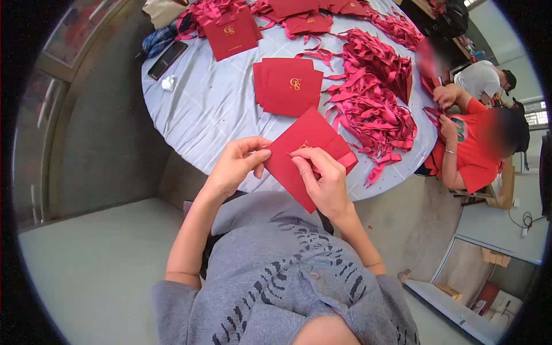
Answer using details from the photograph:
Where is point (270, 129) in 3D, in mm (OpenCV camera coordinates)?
(-34, -121, 459)

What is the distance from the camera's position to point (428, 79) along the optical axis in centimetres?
47.0

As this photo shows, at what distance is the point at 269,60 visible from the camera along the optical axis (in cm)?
39.8

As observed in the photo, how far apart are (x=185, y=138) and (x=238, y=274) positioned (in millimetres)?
413

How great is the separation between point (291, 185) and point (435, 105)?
2.450 feet

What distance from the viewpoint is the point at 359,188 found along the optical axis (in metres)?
0.487

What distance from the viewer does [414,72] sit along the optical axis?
1.656ft

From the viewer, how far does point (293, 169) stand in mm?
294

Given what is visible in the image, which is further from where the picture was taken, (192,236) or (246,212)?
(246,212)

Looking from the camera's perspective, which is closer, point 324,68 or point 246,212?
point 246,212

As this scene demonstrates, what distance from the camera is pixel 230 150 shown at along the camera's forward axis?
10.03 inches

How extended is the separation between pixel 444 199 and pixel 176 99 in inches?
96.00

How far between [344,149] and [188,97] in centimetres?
45.6

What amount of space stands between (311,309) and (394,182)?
511 millimetres

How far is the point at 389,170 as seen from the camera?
1.644 feet

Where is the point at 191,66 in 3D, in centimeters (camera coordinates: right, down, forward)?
(-29.5, -34.9, 43.5)

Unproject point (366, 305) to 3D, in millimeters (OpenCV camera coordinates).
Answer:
(94, 148, 144)

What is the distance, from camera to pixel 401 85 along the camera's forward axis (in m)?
0.444

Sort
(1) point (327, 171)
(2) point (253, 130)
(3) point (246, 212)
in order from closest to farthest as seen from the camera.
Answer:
(1) point (327, 171), (3) point (246, 212), (2) point (253, 130)

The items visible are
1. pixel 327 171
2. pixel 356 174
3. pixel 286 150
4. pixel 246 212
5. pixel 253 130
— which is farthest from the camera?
pixel 356 174

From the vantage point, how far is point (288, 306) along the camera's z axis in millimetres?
149

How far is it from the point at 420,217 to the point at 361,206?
679 mm
